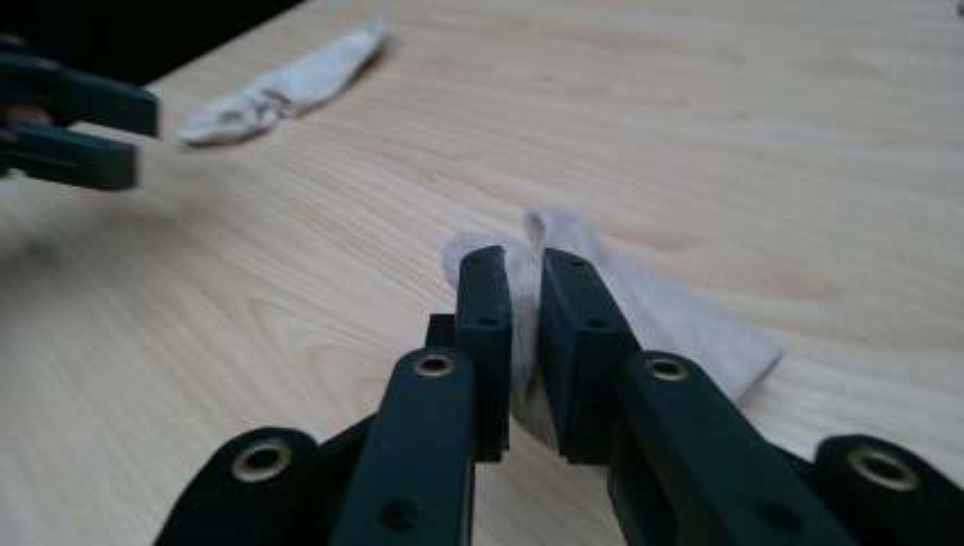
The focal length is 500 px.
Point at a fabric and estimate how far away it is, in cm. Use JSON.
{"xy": [310, 83], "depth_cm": 36.7}
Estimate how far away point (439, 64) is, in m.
0.359
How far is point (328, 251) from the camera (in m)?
0.241
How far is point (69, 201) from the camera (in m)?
0.320
